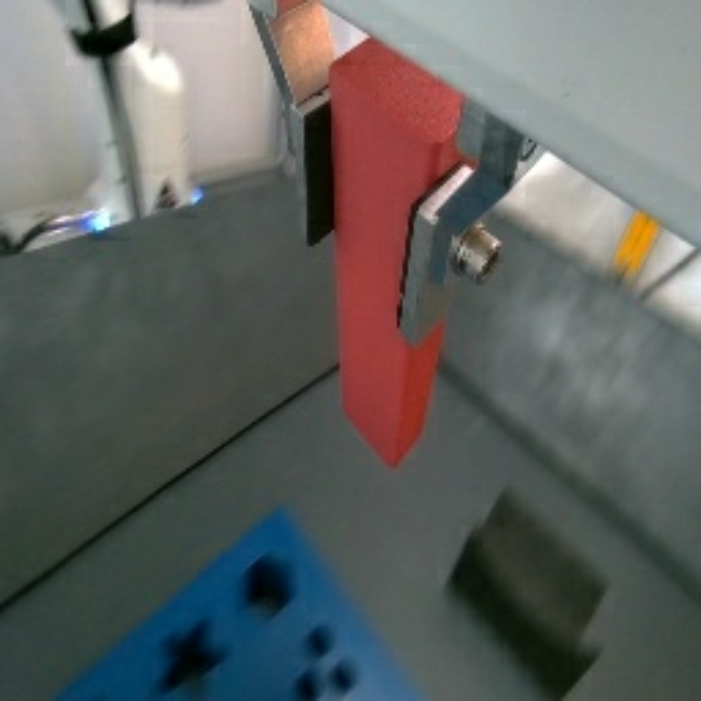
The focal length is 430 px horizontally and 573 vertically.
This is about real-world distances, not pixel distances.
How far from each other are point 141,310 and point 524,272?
0.518 m

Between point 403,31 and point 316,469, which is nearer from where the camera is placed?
point 403,31

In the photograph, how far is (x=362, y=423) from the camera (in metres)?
0.227

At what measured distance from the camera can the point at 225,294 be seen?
19.87 inches

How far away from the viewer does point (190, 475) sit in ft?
1.532

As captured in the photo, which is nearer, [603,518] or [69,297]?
[69,297]

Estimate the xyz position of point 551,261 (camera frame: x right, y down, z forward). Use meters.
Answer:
(0.305, -0.101, 0.621)

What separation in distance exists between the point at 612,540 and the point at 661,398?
15.1cm

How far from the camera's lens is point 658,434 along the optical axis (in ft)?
1.730

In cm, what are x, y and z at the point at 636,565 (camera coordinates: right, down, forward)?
(34.3, 18.5, 49.4)

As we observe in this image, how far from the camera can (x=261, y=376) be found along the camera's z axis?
528 mm

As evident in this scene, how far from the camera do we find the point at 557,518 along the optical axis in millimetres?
515

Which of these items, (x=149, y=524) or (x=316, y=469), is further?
(x=316, y=469)

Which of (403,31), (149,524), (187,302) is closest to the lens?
(403,31)

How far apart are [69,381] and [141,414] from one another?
68 mm

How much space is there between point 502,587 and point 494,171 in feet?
1.200

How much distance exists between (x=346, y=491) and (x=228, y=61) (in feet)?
2.405

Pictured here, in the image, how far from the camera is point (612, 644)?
0.429m

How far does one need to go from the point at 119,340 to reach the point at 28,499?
0.130 m

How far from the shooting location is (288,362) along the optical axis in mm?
555

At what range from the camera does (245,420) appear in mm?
511

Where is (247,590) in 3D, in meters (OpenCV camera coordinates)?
(-0.082, 0.154, 0.371)

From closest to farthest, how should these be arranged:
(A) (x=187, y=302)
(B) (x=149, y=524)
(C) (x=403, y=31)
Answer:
(C) (x=403, y=31) → (B) (x=149, y=524) → (A) (x=187, y=302)
